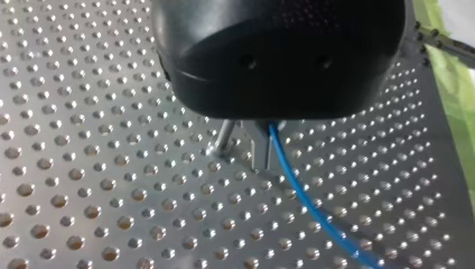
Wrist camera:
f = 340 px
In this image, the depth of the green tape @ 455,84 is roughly 41.4 centimetres.
